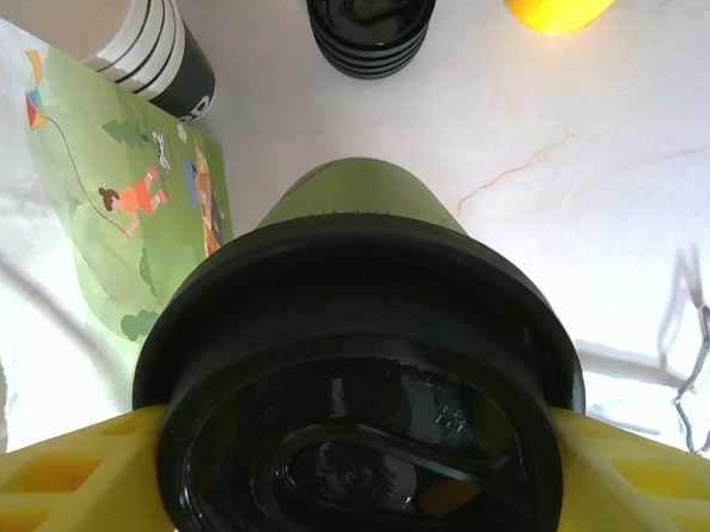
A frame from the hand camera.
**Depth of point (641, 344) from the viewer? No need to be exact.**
Estimated at 38 centimetres.

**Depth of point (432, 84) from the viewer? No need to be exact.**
Estimated at 38 centimetres.

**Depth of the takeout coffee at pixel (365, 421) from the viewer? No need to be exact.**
Estimated at 8 centimetres.

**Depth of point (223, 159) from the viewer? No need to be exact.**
Estimated at 39 centimetres.

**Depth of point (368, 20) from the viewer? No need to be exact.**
Estimated at 33 centimetres.

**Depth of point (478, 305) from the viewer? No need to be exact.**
Estimated at 8 centimetres.

